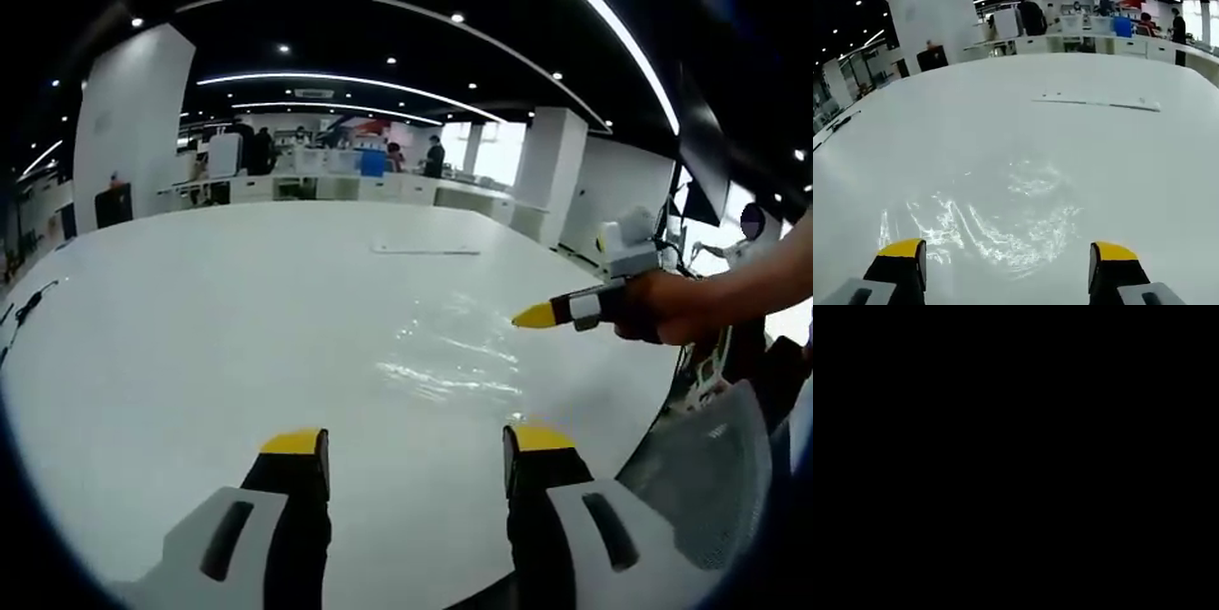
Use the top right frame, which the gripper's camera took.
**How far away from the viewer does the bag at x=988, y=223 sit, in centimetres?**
The depth is 20.2 centimetres.

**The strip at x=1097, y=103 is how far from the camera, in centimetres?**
About 38.4 centimetres from the camera.

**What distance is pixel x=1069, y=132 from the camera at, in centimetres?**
Somewhere near 31.3 centimetres.

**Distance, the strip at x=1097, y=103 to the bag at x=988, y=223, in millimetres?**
Close to 334 millimetres.

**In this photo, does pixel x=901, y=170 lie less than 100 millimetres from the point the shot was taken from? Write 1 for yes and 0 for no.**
0

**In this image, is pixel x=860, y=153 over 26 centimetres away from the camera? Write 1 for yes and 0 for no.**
1

